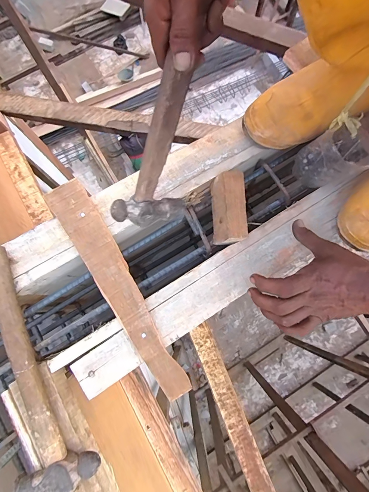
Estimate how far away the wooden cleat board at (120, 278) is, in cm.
38.9
